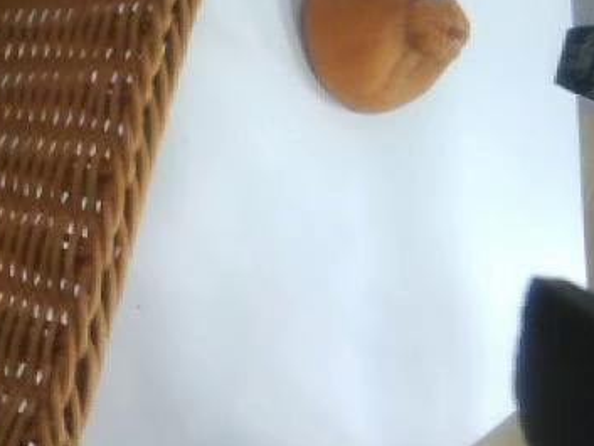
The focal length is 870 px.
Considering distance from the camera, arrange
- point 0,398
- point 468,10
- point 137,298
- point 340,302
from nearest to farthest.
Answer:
point 0,398, point 137,298, point 340,302, point 468,10

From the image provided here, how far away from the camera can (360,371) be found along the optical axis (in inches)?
19.72

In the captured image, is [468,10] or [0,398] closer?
[0,398]

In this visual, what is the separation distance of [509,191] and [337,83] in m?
0.219

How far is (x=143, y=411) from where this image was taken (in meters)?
0.381

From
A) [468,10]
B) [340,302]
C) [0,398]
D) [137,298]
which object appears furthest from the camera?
[468,10]

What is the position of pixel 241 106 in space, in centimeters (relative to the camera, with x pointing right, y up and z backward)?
(-2.6, 5.5, -40.9)

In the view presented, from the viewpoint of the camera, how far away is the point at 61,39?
10.20 inches

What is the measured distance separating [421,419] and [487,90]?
0.217 metres

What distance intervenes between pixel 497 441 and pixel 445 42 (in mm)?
314

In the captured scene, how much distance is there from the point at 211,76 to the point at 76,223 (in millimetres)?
171

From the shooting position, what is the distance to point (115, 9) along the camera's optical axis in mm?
248

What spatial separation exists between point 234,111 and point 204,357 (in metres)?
0.115

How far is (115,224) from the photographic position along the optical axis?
232mm

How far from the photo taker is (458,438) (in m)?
0.589

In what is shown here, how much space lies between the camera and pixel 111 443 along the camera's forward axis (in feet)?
1.213

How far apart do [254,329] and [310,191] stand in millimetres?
77

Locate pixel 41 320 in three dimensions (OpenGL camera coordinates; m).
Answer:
(-0.069, -0.026, -0.235)

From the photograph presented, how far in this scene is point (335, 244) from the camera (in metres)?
0.474

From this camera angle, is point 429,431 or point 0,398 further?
point 429,431

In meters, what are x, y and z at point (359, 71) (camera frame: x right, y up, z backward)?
(0.031, 0.076, -0.435)

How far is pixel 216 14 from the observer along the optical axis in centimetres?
39.2

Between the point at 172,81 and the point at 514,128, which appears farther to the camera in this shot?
the point at 514,128
